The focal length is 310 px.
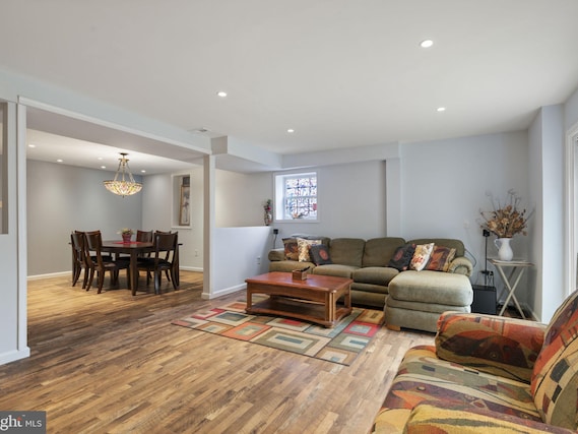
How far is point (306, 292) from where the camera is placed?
352 cm

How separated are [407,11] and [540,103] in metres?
2.35

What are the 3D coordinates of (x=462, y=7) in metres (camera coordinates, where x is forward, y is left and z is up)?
(1.73, -1.01, 1.21)

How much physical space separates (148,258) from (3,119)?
3463mm

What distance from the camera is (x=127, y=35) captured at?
2.09 metres

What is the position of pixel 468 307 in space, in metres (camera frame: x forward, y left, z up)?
(3.11, -1.88, -0.94)

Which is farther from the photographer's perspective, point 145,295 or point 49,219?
point 49,219

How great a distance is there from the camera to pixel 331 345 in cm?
292

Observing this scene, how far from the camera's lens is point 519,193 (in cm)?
411

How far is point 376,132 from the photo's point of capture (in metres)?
4.31

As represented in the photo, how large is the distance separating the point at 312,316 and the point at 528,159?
11.8 feet

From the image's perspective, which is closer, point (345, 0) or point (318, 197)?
point (345, 0)

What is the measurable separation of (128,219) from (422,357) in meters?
8.00

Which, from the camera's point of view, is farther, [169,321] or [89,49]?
[169,321]

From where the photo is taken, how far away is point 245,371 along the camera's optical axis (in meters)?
2.44

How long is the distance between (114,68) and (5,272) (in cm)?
193

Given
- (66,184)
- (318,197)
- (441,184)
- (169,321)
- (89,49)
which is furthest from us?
(66,184)

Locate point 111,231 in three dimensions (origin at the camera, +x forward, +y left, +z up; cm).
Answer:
(762, 431, -35)

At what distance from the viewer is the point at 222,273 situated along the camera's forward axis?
500 cm

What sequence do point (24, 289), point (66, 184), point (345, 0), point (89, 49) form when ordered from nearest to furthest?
point (345, 0) < point (89, 49) < point (24, 289) < point (66, 184)

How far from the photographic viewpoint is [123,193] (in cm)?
607

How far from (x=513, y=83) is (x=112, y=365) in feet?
13.9

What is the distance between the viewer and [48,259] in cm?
649
